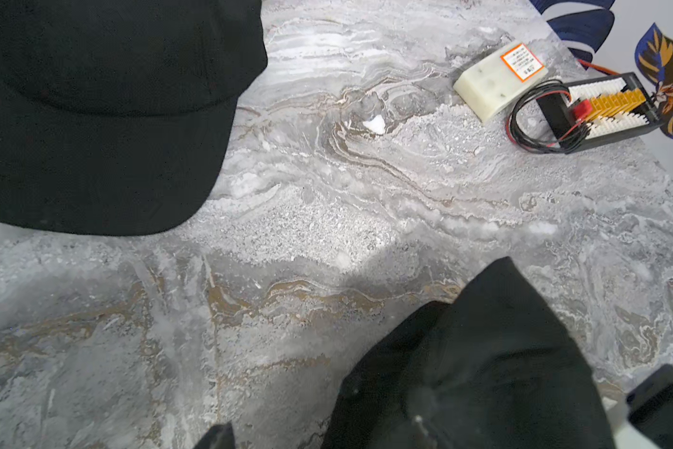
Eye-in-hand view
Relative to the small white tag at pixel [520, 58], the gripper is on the left.
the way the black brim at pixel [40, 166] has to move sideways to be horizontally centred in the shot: right.
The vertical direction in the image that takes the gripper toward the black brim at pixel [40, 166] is up.
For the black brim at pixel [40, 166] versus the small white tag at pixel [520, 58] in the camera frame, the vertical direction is down.
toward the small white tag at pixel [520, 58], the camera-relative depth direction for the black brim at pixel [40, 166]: farther
